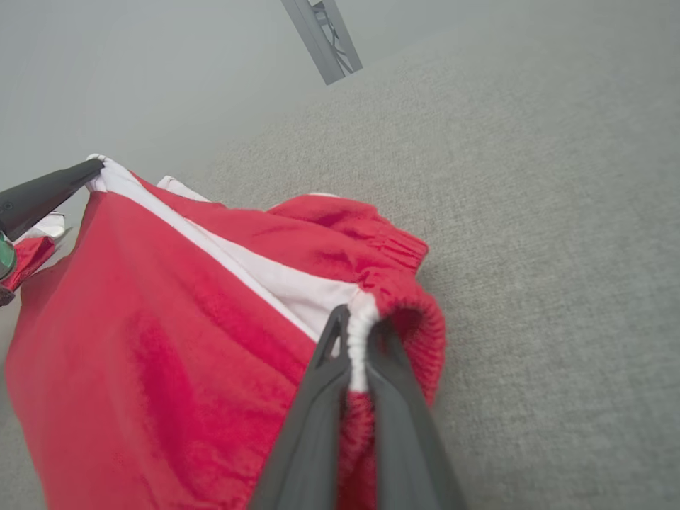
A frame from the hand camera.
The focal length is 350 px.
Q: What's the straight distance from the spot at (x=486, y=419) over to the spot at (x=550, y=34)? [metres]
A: ~0.212 metres
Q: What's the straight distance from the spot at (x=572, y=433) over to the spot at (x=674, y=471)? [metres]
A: ~0.019 metres
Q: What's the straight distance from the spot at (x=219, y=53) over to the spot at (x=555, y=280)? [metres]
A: ~0.653 metres
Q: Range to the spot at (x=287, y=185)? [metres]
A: ~0.210 metres
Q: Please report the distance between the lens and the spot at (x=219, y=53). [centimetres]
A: ~58.6 centimetres
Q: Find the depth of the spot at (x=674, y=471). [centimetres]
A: ~6.5 centimetres
